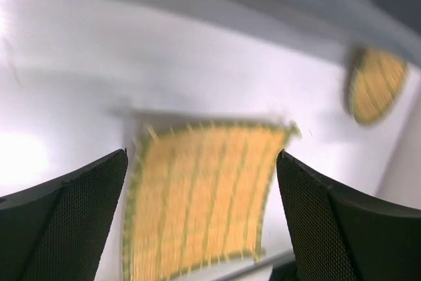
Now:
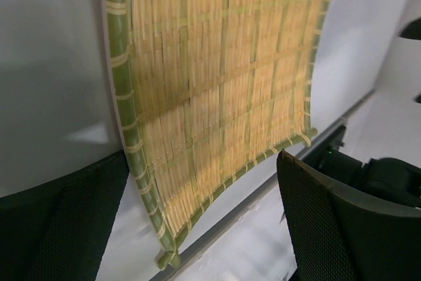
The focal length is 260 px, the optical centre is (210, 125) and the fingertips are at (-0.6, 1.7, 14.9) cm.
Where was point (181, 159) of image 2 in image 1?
[152, 246]
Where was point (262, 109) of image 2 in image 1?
[219, 227]
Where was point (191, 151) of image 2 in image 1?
[160, 243]
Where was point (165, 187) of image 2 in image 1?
[138, 260]
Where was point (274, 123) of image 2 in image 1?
[229, 237]
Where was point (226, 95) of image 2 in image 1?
[191, 215]
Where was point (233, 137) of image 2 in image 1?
[193, 240]
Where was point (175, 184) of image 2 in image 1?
[144, 261]
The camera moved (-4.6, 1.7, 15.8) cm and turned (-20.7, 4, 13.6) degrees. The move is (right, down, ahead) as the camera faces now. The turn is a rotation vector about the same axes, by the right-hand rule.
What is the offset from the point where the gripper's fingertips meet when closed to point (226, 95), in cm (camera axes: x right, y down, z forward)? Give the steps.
In image 1: (191, 215)
Lens distortion: small
With the camera's turn undone = (191, 215) rotated by (20.7, -4, -13.6) degrees = (184, 123)
Shift in x = 184 - 226 = -42 px
Pixels from centre = 184 - 210 = -26 px
Depth = (focal length · move right - pixels from centre · move ahead) / shift = (260 · (-4.6) - (-26) · 15.8) / (-42) = (-1196 - (-410.8)) / (-42) = -785.2 / (-42) = 18.7 cm
Right of the camera = (x - centre x) · depth / focal length = (226 - 210) · 18.7 / 260 = 1.2 cm
Down from the camera = (y - centre y) · depth / focal length = (95 - 125) · 18.7 / 260 = -2.2 cm
From the fingertips = (right, down, depth) - fingertips = (1.2, -2.2, 18.7) - (-0.6, 1.7, 14.9) = (1.8, -3.9, 3.8) cm
Between the fingers? no
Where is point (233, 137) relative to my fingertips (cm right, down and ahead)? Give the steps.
In image 1: (193, 240)
Lens distortion: small
With the camera's turn undone = (193, 240) rotated by (20.7, -4, -13.6) degrees = (192, 143)
Shift in x = 192 - 233 = -41 px
Pixels from centre = 192 - 210 = -18 px
Depth = (focal length · move right - pixels from centre · move ahead) / shift = (260 · (-4.6) - (-18) · 15.8) / (-41) = (-1196 - (-284.4)) / (-41) = -911.6 / (-41) = 22.2 cm
Right of the camera = (x - centre x) · depth / focal length = (233 - 210) · 22.2 / 260 = 2.0 cm
Down from the camera = (y - centre y) · depth / focal length = (137 - 125) · 22.2 / 260 = 1.0 cm
From the fingertips = (right, down, depth) - fingertips = (2.0, 1.0, 22.2) - (-0.6, 1.7, 14.9) = (2.6, -0.7, 7.3) cm
Between the fingers? no
